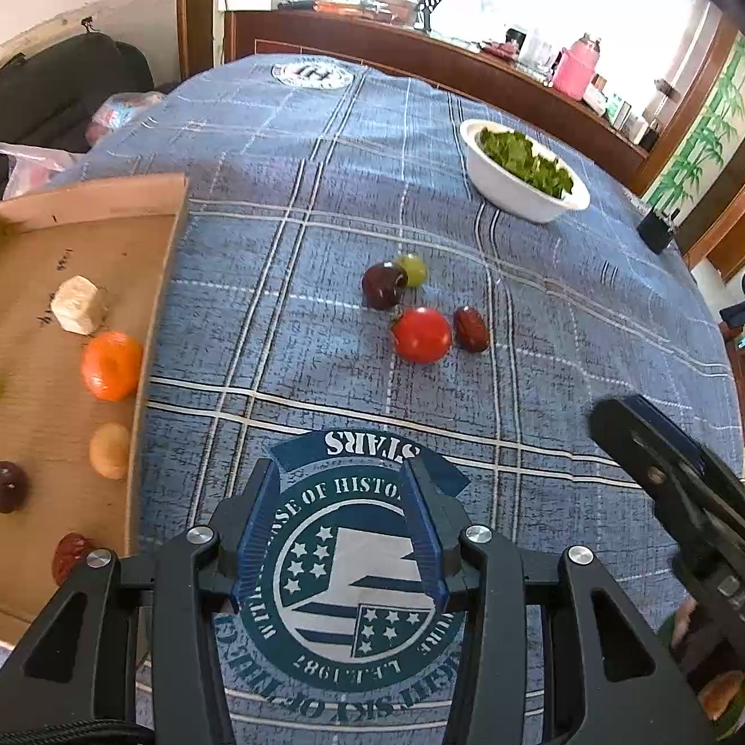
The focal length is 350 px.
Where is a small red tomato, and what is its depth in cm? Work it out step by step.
Position in the image: (420, 332)
Endpoints: (421, 307), (421, 363)
Span in the image = 363 - 307 = 56 px
True span: about 3.2 cm
Distance = focal length * true span / span in the image = 350 * 3.2 / 56 = 20.0 cm
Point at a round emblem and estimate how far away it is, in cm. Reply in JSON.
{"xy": [325, 76], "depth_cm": 39.8}
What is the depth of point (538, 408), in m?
0.207
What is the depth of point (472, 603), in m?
0.061
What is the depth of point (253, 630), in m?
0.132
